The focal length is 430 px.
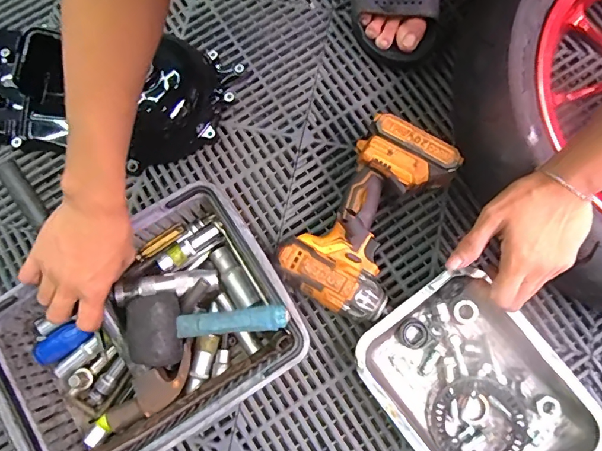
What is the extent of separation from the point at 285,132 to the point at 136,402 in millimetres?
376

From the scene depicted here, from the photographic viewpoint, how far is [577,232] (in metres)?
0.408

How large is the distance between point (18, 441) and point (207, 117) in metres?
0.419

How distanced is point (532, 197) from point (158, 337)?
0.385 m

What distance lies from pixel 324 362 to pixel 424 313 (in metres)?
0.136

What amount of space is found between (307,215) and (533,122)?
274mm

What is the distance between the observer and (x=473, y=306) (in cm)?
50.5

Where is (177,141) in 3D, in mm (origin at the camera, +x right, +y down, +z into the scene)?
(-160, -108, 560)

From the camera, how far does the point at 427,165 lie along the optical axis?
49.4 cm

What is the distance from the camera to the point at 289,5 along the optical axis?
24.77 inches

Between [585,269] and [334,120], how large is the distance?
1.118ft

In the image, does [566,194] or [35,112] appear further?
[35,112]

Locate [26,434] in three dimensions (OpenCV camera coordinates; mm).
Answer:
(-282, 216, 435)

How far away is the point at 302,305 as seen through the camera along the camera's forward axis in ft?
1.786

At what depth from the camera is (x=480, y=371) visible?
1.638 ft

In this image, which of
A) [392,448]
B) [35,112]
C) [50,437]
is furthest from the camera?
[35,112]

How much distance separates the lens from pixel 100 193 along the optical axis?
39.7 centimetres

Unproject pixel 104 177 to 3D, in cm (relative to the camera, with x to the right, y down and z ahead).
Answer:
(-17.9, -4.3, 39.1)

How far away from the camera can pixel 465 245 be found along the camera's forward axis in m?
0.416

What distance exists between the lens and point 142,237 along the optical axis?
0.526m

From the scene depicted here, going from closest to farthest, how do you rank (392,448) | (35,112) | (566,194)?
(566,194) → (392,448) → (35,112)

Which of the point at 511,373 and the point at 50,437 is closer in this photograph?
the point at 50,437

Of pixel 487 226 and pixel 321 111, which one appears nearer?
pixel 487 226
